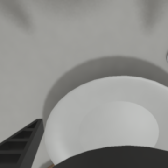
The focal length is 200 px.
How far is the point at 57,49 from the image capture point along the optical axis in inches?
7.97

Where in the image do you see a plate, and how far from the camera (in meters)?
(117, 118), 0.229 meters

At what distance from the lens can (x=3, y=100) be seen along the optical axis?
23.4cm

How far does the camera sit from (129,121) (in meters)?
0.230

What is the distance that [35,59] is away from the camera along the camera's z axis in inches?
8.22

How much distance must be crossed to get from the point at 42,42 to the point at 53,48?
0.012 metres

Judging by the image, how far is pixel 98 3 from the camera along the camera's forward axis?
180 millimetres

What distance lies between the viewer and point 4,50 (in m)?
0.207

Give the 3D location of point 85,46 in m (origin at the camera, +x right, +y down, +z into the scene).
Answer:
(0.001, -0.037, 0.199)

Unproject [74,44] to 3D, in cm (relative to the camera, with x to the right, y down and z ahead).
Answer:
(-0.9, -3.8, 19.9)

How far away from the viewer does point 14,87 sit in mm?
226

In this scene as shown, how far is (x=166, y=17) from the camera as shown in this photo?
18.0 centimetres
